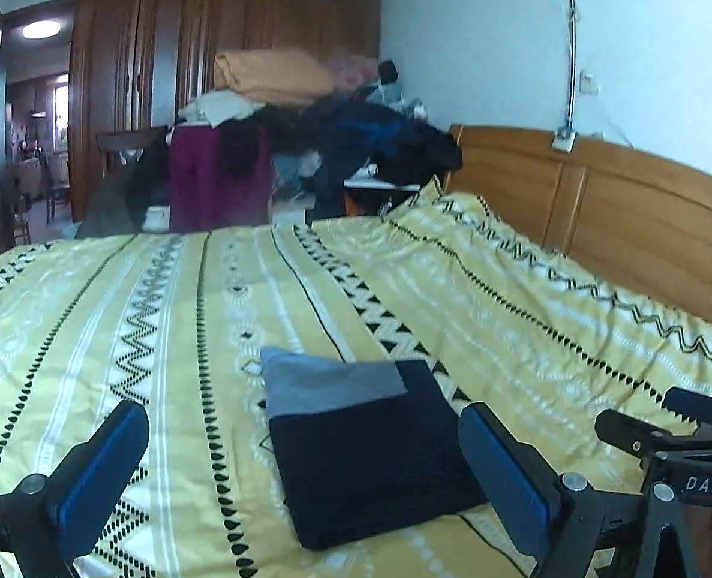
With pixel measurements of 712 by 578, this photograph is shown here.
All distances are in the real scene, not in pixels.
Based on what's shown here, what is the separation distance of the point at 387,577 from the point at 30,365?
2.410ft

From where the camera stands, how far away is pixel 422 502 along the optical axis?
0.422 metres

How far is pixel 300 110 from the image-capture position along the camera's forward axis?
167.1 cm

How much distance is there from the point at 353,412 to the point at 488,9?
1686mm

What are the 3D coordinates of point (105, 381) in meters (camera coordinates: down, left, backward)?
(0.168, 0.450, -0.542)

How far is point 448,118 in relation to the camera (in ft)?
5.271

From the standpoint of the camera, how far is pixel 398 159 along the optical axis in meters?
1.598

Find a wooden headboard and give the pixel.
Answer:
[639, 211]

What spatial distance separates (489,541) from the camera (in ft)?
1.200

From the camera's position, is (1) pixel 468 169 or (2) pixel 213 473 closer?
(2) pixel 213 473

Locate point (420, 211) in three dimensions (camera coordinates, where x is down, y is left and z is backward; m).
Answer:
(-0.308, -0.265, -1.454)

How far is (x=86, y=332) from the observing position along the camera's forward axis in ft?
2.162

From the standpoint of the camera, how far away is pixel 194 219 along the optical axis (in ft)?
4.801

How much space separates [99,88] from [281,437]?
2.057 metres

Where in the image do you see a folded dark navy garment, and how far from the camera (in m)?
(372, 463), 0.483 m

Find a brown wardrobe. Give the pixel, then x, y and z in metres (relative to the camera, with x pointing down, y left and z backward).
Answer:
[189,37], at (-1.444, 0.877, -1.574)

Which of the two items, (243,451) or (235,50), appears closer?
(243,451)

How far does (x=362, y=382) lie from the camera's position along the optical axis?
0.657 m

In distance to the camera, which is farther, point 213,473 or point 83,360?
point 83,360

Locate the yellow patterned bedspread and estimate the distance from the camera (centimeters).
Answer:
(69, 355), 57.9 centimeters

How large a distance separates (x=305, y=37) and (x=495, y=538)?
2405 millimetres
